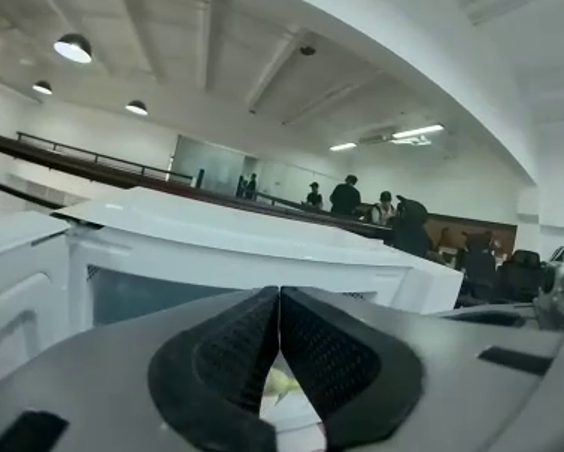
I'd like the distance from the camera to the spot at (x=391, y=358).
Approximately 6.0 centimeters.
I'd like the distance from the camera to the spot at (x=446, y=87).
Approximately 141.5 centimeters.
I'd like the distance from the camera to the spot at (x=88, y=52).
Approximately 167.1 centimeters.
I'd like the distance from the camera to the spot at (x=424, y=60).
Approximately 128.0 centimeters.
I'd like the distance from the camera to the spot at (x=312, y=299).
Approximately 9.7 centimeters.
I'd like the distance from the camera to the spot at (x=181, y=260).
Approximately 15.9 centimeters.
